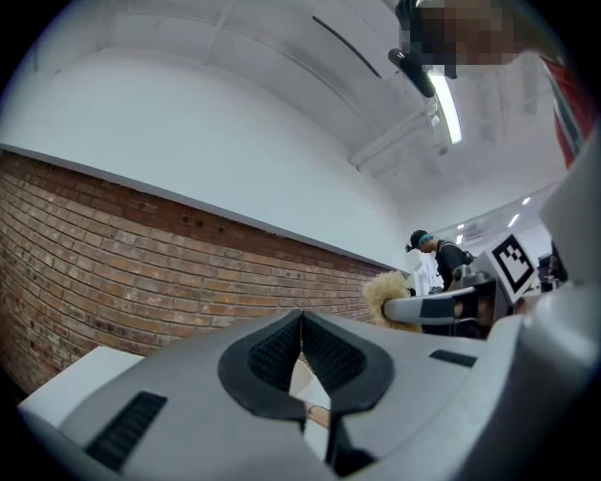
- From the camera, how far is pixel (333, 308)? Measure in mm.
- Pixel (333, 308) is at a depth of 1095 millimetres.
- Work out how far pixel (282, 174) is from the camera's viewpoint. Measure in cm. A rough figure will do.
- Along the camera's viewing axis, pixel (282, 174) is 98 centimetres out.
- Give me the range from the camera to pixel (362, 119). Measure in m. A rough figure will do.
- From where the picture was taken, pixel (362, 119) is about 1.61 metres away.
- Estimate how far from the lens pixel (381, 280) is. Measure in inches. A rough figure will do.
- The camera sees pixel (381, 280) at a depth of 6 inches.
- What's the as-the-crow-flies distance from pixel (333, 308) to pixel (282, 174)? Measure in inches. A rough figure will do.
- Between pixel (333, 308) and pixel (282, 174), the distance is 44 inches.
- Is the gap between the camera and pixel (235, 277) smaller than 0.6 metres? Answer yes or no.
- No.
